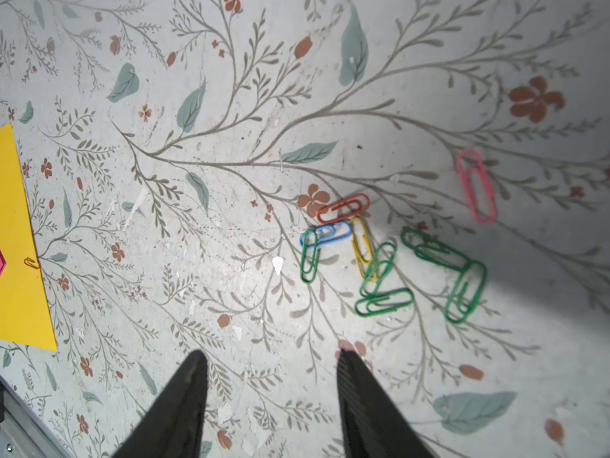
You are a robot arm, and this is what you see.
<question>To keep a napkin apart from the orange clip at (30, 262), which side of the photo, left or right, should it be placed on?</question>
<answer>Right</answer>
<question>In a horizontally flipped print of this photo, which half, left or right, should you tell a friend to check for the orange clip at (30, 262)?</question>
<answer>Right</answer>
